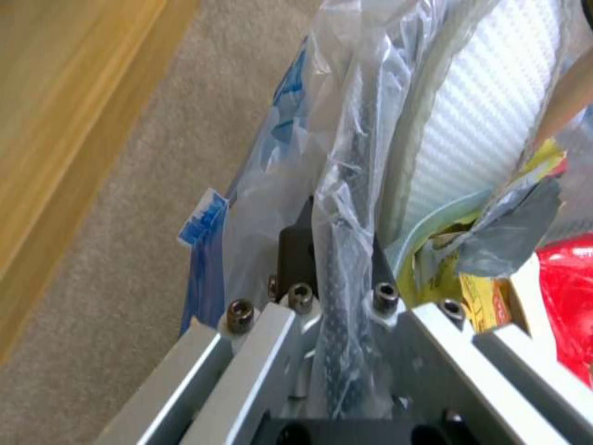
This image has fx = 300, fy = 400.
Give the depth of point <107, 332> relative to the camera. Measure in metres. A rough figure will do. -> 0.40
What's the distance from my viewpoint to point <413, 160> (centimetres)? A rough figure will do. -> 14
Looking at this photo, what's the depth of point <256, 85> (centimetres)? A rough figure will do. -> 56
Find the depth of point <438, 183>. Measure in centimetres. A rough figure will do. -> 14
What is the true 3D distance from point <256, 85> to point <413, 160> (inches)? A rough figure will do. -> 19
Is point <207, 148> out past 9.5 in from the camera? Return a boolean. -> True
